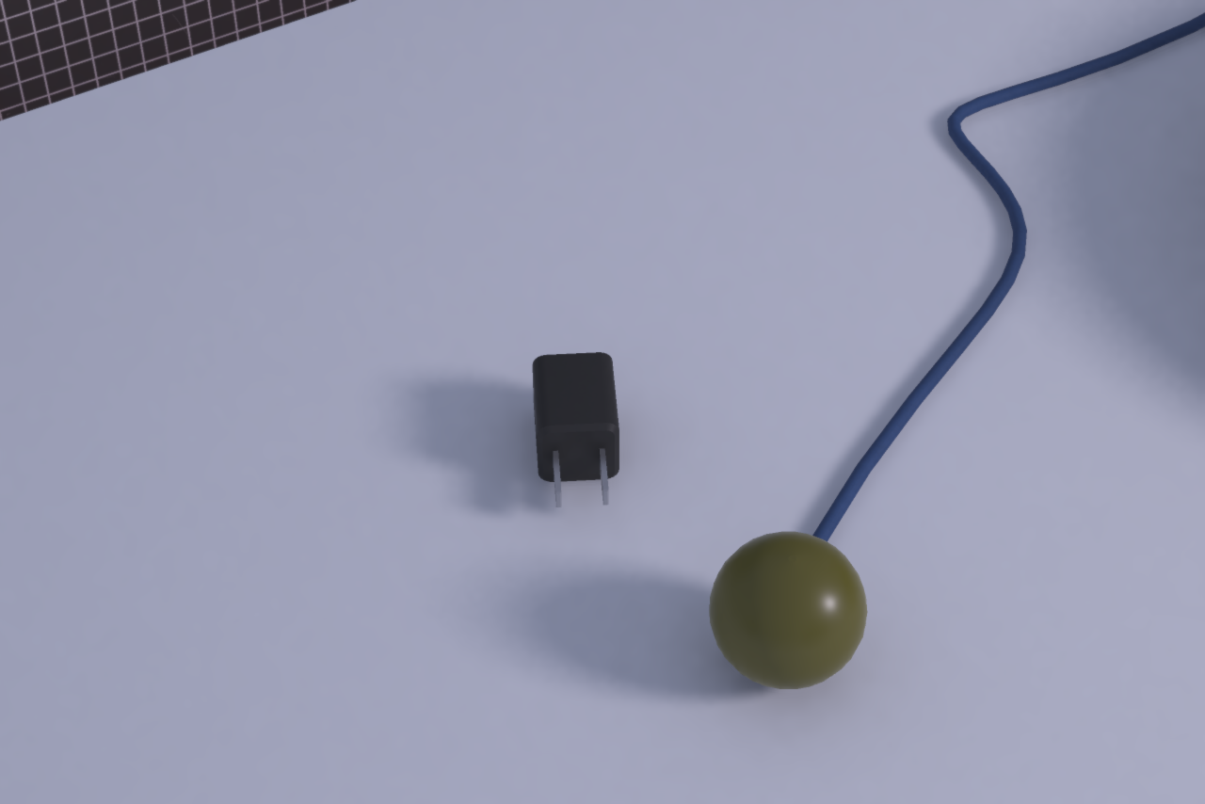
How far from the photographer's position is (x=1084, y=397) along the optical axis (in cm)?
67.7

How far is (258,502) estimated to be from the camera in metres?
0.649

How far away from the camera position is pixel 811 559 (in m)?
0.583

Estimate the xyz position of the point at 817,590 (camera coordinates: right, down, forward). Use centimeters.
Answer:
(5.3, 4.6, 57.8)

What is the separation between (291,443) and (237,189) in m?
0.113

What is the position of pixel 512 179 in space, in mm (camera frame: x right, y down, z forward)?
(-28, -70, 744)

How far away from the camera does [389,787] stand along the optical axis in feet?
1.913

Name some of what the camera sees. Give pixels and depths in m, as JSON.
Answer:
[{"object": "charger", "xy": [576, 419], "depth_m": 0.639}]

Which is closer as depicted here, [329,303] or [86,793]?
[86,793]

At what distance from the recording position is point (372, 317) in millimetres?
700

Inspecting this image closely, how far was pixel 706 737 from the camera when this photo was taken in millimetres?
594

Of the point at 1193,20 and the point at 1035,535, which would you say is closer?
the point at 1035,535

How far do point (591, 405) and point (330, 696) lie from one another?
10.8 centimetres

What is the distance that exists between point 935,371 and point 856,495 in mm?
51

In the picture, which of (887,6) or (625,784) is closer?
(625,784)

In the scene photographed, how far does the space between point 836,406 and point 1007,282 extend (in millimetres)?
72

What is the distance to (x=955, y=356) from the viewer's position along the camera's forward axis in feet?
2.243

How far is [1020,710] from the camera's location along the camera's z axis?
599mm
